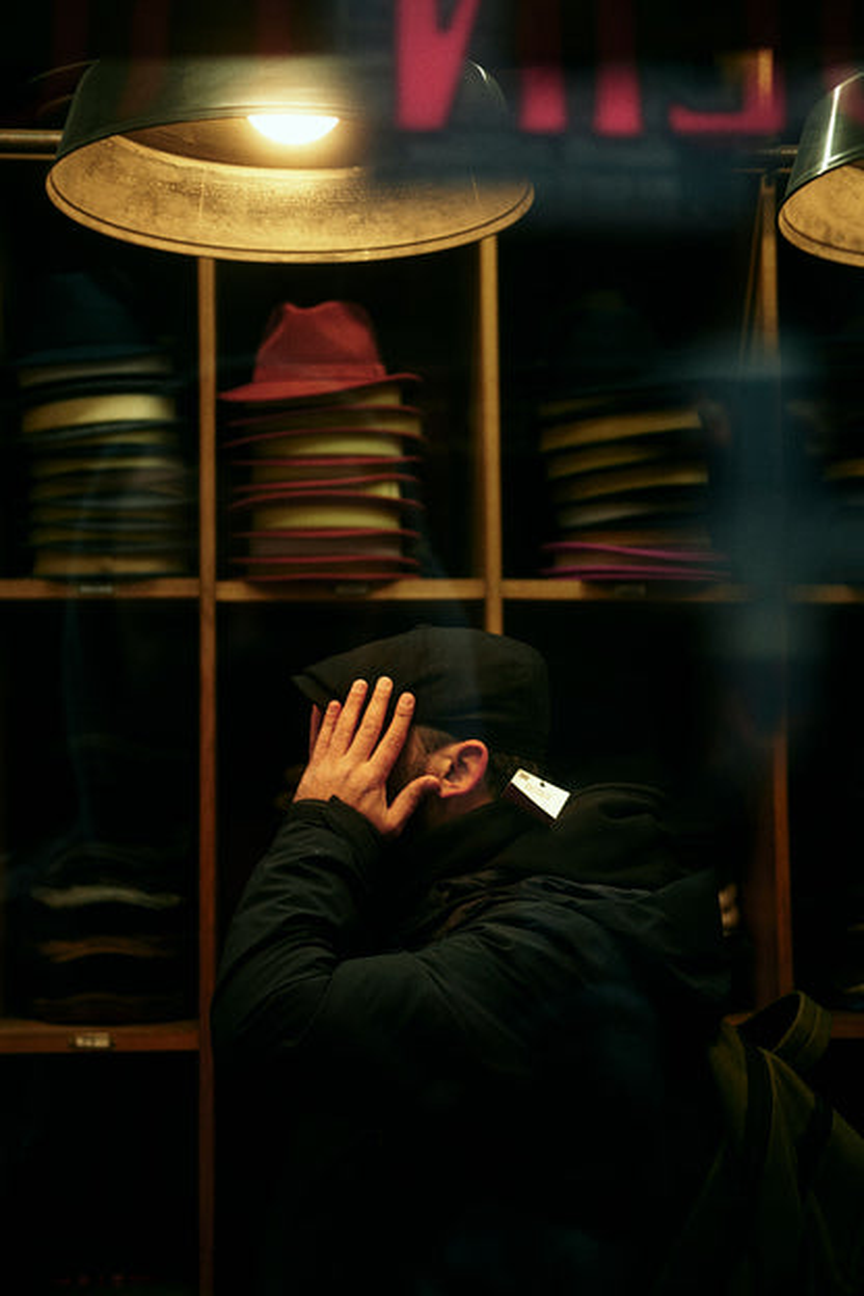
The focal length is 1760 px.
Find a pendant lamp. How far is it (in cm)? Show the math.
Position in the image: (281, 173)
Edges: (61, 148), (530, 185)
Size in pixels = √((530 − 61)² + (185 − 148)²) = 470 px
True size ≈ 46.4 cm
Depth = focal length × true size / size in pixels = 1760 × 46.4 / 470 = 173.8 cm
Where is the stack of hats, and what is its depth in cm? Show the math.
Position in the image: (100, 439)
Edges: (75, 271), (121, 576)
Size in pixels = √((121 − 75)² + (576 − 271)²) = 308 px
True size ≈ 42.5 cm
Depth = focal length × true size / size in pixels = 1760 × 42.5 / 308 = 242.9 cm
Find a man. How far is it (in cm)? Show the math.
Position in the image: (462, 1002)
Edges: (437, 628), (474, 1294)
Size in pixels = √((474 − 437)² + (1294 − 628)²) = 667 px
True size ≈ 69.3 cm
Depth = focal length × true size / size in pixels = 1760 × 69.3 / 667 = 182.9 cm
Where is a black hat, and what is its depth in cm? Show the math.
Position in the image: (451, 684)
Edges: (295, 676), (547, 703)
Size in pixels = √((547 − 295)² + (703 − 676)²) = 253 px
True size ≈ 29.2 cm
Depth = focal length × true size / size in pixels = 1760 × 29.2 / 253 = 203.1 cm
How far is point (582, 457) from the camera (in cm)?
248.4
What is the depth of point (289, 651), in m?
2.586
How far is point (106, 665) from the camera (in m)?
2.576
